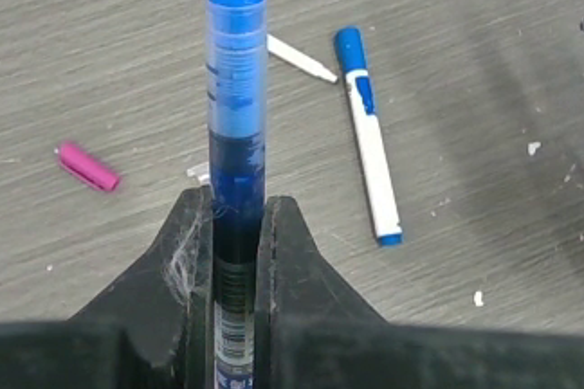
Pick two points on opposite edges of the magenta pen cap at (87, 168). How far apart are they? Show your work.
Actual size ≈ 4.4 cm
Opposite edges: (57, 147), (115, 188)
Size in the image = √((115 - 57)² + (188 - 147)²) = 71 px
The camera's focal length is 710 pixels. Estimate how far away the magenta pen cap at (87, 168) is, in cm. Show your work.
Distance from the camera = focal length · actual size / size in the image = 710 · 4.4 / 71 = 44.0 cm
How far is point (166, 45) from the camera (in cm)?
47.1
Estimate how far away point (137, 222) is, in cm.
43.4
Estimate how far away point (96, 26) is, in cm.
47.4
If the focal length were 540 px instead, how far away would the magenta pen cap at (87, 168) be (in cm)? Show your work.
Distance from the camera = focal length · actual size / size in the image = 540 · 4.4 / 71 = 33.5 cm
